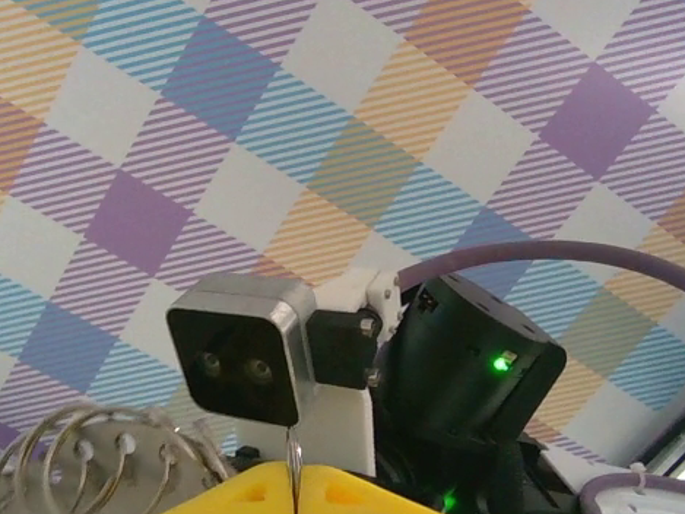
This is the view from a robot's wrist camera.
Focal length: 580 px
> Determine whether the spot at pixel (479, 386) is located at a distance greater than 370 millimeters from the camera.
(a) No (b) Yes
a
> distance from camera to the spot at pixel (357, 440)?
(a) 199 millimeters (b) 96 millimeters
a
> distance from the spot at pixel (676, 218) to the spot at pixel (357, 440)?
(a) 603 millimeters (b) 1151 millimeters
a
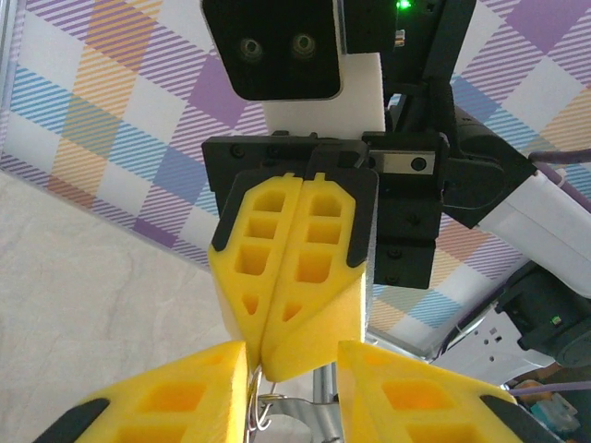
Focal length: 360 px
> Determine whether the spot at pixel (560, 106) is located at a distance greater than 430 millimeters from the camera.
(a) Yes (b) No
a
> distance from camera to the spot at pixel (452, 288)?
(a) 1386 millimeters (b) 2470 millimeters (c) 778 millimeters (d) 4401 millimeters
c
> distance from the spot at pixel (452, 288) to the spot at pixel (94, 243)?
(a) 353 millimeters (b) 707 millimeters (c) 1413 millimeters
b
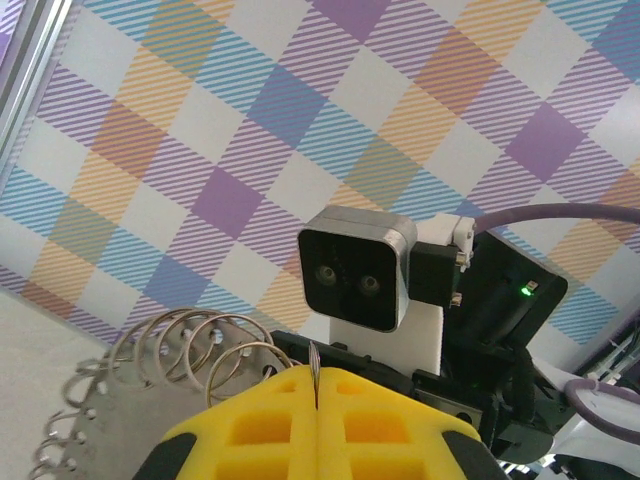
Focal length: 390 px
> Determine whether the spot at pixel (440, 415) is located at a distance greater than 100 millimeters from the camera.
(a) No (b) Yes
a
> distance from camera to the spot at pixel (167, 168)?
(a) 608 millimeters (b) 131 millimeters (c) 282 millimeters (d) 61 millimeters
a
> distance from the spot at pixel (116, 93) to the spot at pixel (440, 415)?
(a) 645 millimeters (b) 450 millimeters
a
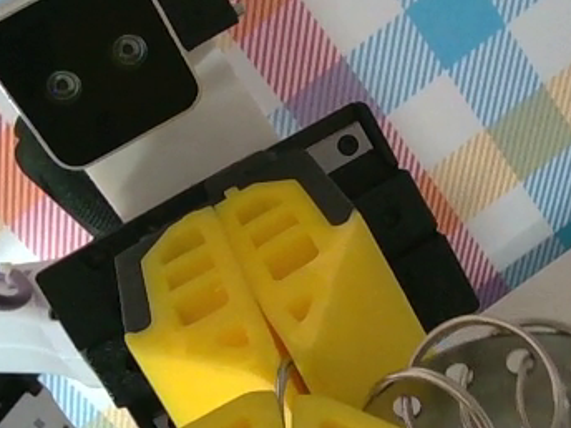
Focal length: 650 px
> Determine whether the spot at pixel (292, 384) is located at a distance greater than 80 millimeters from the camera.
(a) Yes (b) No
a
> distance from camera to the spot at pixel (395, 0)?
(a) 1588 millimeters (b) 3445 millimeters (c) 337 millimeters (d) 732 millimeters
d
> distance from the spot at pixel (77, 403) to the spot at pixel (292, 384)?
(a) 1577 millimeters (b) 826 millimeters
b
